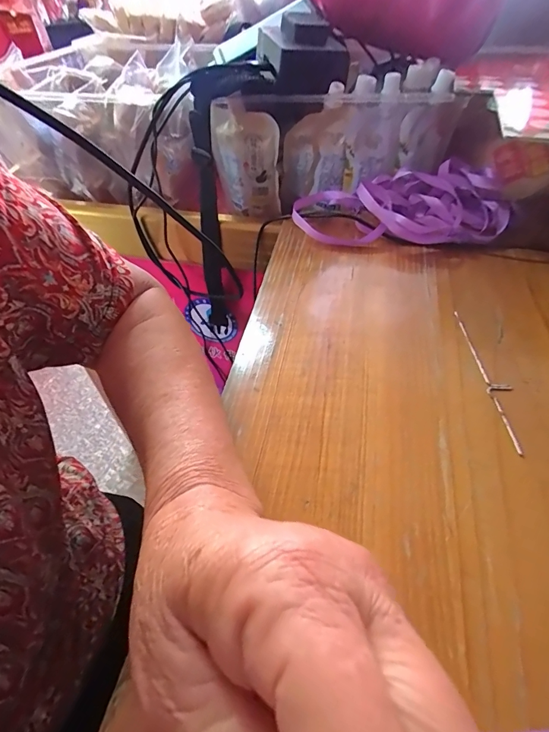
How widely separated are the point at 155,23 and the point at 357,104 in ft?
1.62

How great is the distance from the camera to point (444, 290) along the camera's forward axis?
1.049 feet

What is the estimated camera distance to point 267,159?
44.9 centimetres

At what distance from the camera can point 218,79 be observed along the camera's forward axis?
1.286 ft

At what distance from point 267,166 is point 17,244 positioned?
338 mm

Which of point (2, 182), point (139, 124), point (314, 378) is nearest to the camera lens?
point (2, 182)

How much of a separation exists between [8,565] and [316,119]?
479 mm

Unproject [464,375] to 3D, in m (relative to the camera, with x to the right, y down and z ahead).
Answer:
(0.127, 0.006, 0.257)

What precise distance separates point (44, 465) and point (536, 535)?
0.29 metres

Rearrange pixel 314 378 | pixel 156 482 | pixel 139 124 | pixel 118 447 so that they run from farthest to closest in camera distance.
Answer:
1. pixel 118 447
2. pixel 139 124
3. pixel 314 378
4. pixel 156 482

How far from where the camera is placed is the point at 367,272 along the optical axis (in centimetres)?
34.9

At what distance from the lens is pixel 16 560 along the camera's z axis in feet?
0.74

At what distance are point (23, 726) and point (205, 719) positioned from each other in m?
0.26

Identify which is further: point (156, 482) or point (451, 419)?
point (451, 419)

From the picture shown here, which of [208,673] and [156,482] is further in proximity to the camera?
[156,482]

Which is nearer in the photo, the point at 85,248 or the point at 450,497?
the point at 450,497

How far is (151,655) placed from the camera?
0.309 ft

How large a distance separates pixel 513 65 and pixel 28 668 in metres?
0.73

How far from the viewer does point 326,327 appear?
301 mm

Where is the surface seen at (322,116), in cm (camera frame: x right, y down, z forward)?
(5.2, -27.0, 41.8)

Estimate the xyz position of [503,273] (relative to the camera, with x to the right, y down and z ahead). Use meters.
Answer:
(0.200, -0.081, 0.338)

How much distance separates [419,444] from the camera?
0.741ft

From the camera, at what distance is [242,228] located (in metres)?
0.48
